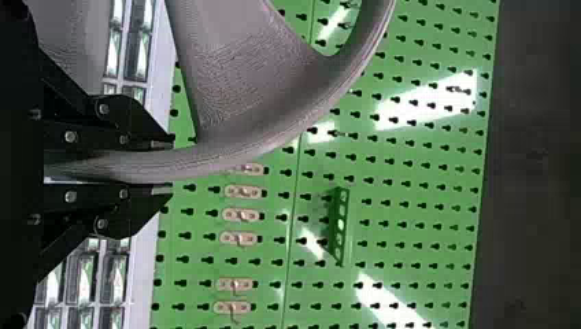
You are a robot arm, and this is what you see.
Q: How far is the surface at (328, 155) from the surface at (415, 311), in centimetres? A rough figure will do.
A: 44
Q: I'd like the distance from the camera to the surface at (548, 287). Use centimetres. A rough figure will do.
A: 90
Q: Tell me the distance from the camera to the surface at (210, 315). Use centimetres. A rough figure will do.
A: 62
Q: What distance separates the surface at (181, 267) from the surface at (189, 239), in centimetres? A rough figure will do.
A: 6
